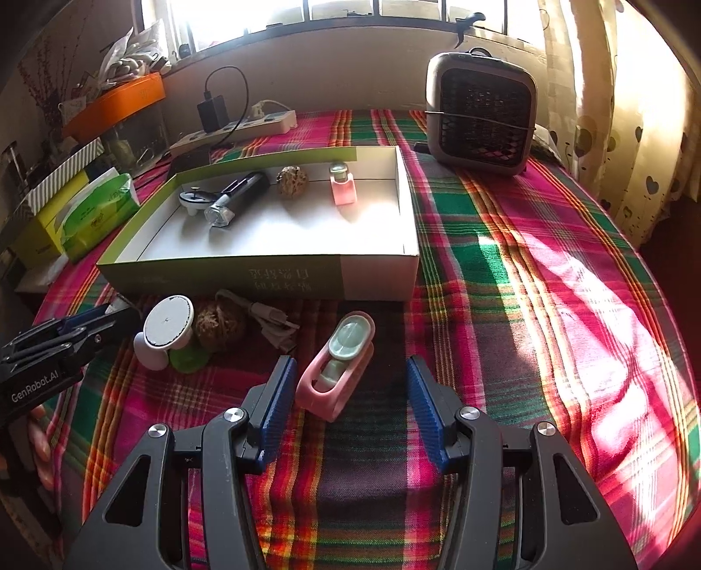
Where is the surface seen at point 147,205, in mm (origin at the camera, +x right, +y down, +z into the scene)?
(-198, -87, 200)

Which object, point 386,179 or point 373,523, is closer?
point 373,523

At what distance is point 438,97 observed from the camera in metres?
0.202

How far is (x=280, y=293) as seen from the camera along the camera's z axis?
0.150 m

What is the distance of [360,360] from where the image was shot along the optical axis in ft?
0.369

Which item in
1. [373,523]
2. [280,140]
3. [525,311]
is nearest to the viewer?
[373,523]

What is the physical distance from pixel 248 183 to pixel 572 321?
0.277 m

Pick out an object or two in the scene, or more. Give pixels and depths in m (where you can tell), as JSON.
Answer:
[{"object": "heart-print curtain", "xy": [614, 131]}, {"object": "small heater", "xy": [482, 114], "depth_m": 0.197}, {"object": "bright plaid cloth", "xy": [503, 272], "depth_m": 0.160}, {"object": "barred window", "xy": [332, 13]}]

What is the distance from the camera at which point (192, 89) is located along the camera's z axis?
410 mm

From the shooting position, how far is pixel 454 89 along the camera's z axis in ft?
0.619

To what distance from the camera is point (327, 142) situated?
1.061 feet

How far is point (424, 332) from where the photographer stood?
5.41 inches

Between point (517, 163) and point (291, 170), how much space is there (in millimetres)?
229

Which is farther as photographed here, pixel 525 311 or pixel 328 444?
pixel 525 311

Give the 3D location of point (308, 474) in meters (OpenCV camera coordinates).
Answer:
(-0.017, 0.077, 0.096)

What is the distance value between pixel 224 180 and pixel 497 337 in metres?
0.279

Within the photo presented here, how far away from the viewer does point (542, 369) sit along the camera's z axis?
115 mm

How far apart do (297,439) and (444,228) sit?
172 mm
